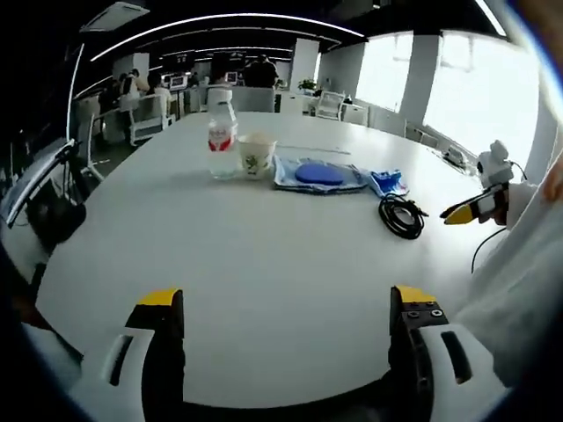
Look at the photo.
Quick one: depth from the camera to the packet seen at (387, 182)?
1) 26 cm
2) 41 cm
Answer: 2)
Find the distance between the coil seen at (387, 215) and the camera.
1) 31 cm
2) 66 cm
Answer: 1)
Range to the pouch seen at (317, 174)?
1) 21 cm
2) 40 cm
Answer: 2)
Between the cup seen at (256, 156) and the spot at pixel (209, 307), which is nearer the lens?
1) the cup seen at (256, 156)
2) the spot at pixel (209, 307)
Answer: 2)
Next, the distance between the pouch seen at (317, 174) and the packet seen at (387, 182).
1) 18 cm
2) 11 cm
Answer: 1)
